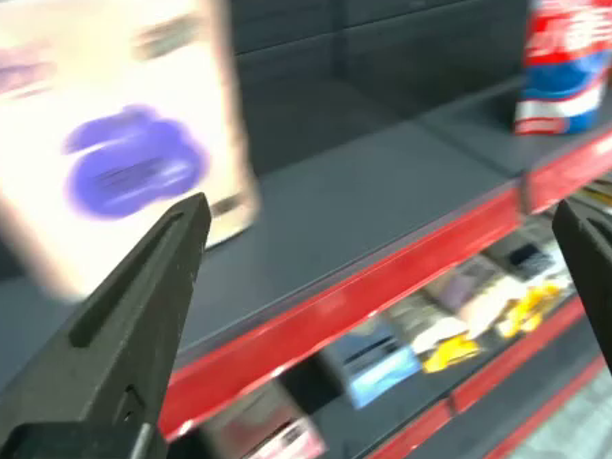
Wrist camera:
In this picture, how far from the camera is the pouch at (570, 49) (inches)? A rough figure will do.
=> The estimated depth of the pouch at (570, 49) from the camera is 16 in.
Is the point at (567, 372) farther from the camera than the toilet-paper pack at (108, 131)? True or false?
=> true
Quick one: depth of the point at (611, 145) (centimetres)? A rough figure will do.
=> The camera sees the point at (611, 145) at a depth of 46 cm.
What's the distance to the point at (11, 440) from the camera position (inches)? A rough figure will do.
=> In camera coordinates, the point at (11, 440) has a depth of 3 in.
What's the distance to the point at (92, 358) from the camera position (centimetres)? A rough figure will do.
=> The camera is separated from the point at (92, 358) by 8 cm.
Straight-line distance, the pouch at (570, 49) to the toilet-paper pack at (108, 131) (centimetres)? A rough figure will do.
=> The actual distance between the pouch at (570, 49) and the toilet-paper pack at (108, 131) is close to 40 cm.
